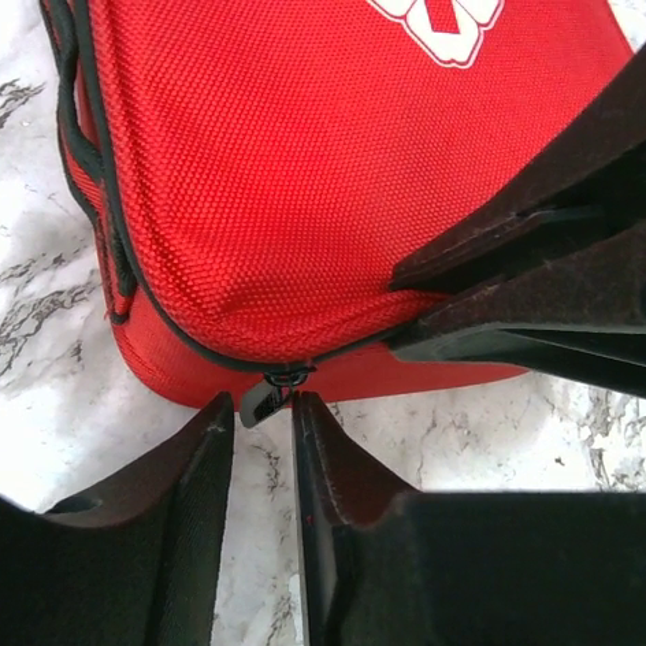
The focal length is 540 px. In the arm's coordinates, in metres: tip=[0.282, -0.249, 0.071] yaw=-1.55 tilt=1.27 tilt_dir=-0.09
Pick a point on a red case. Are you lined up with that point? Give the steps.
Red case: pixel (263, 151)
Going straight down, the gripper lands at: (265, 402)
Offset right in the image: about -0.012 m
Offset up in the image: about 0.055 m
Image right, in the arm's axes = (cos(yaw), sin(yaw)) = (cos(-1.55), sin(-1.55)) = (0.021, -1.000)
Image up, in the arm's axes = (-sin(yaw), cos(yaw)) = (1.000, 0.021)
Move = offset right * image right + offset up * image up = -0.012 * (0.021, -1.000) + 0.055 * (1.000, 0.021) = (0.055, 0.013) m
Target = tip + move = (0.282, -0.249) + (0.055, 0.013) = (0.337, -0.236) m
Length of the move = sqrt(0.055^2 + 0.013^2) = 0.057 m
Lined up (within 0.02 m)? 0.057 >= 0.02, so no
